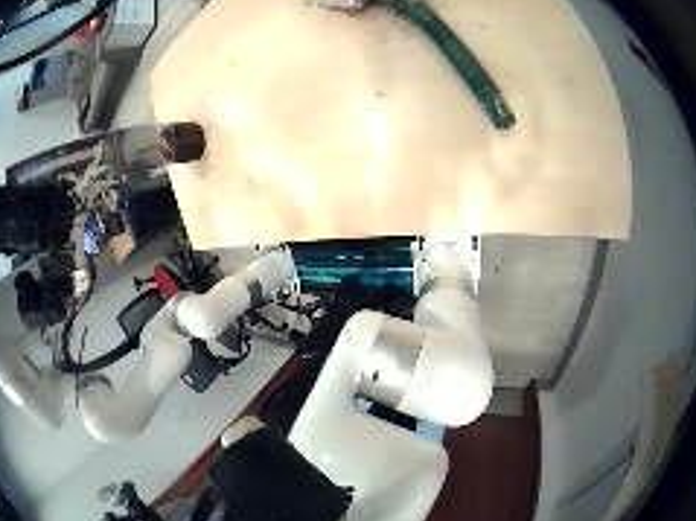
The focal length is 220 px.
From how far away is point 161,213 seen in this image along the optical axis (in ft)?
5.767

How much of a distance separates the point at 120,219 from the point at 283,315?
56.96 inches

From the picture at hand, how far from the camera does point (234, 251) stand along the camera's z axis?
1731mm

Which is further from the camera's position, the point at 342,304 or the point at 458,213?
the point at 342,304

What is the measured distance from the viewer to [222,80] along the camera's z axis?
0.393m

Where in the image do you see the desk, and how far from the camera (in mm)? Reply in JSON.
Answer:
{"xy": [348, 146], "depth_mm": 381}

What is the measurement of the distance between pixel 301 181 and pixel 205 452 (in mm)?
1643

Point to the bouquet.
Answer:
(394, 1)

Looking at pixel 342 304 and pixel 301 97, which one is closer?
pixel 301 97

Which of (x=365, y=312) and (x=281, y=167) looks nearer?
(x=365, y=312)

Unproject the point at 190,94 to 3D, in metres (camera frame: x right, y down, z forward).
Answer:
(-0.431, -0.499, 0.440)

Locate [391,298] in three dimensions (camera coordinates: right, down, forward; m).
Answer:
(0.106, 0.090, 0.525)

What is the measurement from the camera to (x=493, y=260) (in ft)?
3.311

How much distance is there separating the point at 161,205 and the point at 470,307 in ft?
8.664

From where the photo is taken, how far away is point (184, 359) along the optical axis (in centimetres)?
32.9

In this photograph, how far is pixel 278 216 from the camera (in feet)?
1.658

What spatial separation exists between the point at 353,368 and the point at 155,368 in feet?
1.230

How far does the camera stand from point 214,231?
2.045 ft

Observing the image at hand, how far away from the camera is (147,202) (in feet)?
5.264
